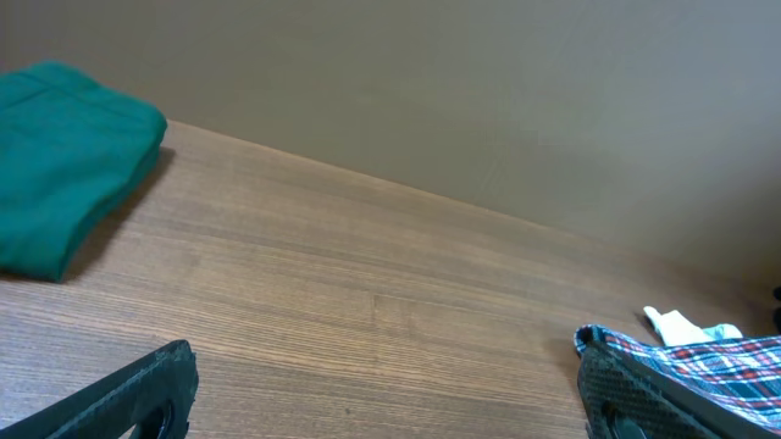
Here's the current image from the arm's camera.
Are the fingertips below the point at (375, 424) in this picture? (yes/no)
no
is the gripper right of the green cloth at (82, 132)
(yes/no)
yes
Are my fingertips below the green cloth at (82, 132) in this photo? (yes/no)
yes
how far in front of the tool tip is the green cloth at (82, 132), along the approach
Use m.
0.296
